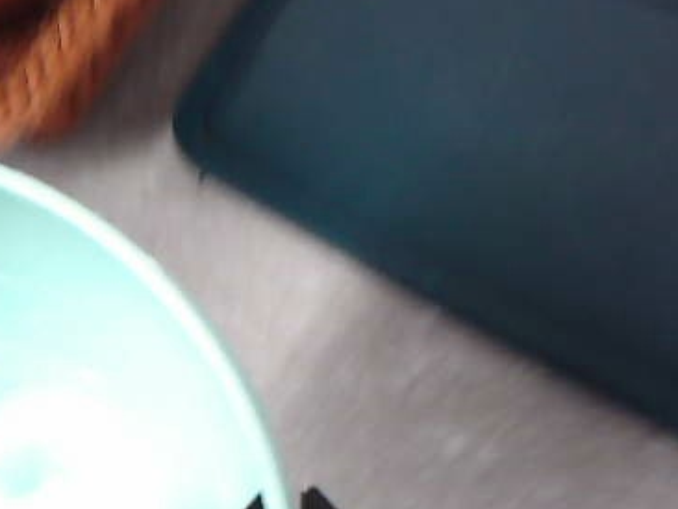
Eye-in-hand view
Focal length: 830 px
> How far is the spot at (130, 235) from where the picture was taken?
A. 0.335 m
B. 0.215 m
A.
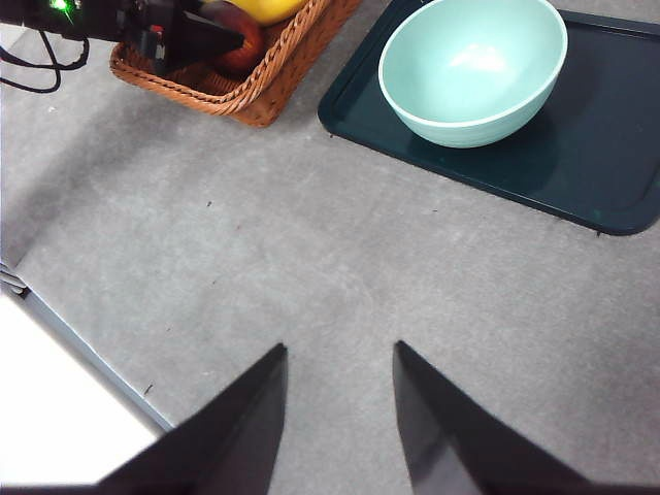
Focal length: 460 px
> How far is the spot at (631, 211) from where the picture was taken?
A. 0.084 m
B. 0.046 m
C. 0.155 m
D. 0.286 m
D.
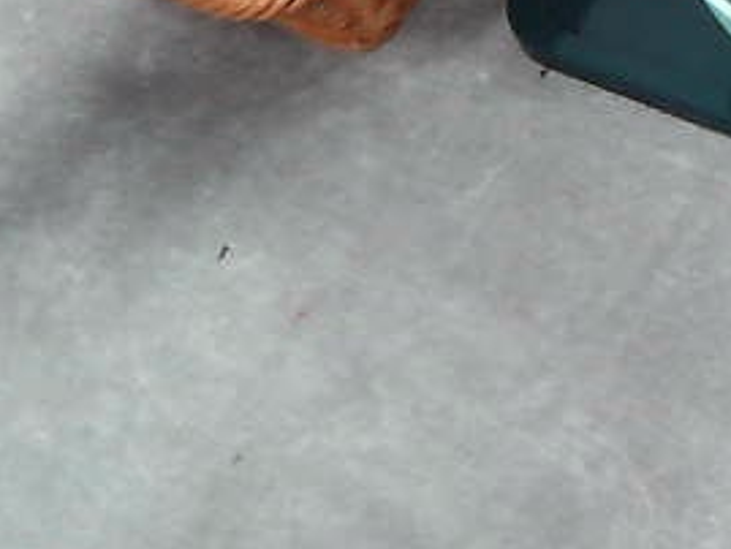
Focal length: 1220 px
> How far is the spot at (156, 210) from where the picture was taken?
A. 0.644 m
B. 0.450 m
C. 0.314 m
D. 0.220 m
B.
